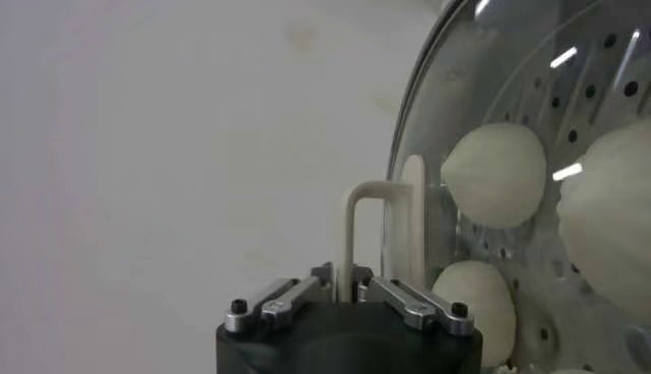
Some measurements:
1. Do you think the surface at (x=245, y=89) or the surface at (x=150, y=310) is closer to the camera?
The surface at (x=150, y=310)
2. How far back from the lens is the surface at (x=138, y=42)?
About 26.0 in
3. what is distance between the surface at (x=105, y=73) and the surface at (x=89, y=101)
About 2.6 in
